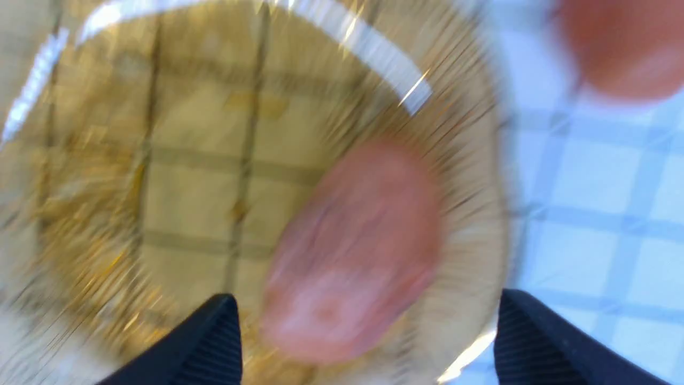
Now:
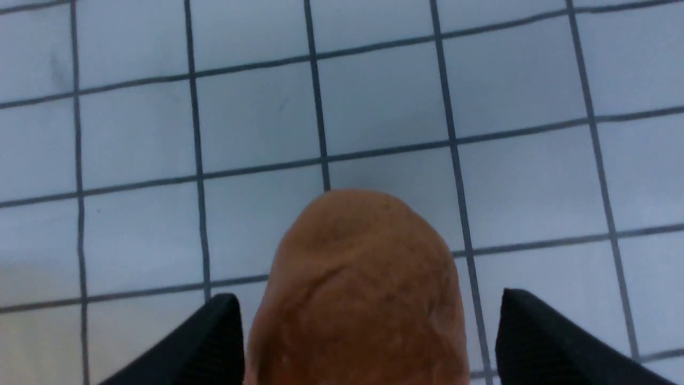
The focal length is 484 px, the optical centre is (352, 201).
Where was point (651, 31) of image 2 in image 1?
out of view
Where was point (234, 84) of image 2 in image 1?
out of view
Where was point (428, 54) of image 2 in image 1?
out of view
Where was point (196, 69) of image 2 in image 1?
out of view
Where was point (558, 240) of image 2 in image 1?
out of view
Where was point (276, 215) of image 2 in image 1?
out of view
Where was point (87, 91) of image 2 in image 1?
out of view
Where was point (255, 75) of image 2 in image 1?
out of view
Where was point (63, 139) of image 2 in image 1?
out of view
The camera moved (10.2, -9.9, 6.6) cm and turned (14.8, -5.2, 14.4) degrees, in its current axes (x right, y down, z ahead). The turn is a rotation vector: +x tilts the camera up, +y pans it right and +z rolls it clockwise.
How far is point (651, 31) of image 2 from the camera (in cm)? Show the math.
Match in image 1: out of view, so can't triangulate
Estimated depth ≈ 17.2 cm
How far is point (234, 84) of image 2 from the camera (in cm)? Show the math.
Match in image 1: out of view, so can't triangulate
Estimated depth ≈ 18.4 cm
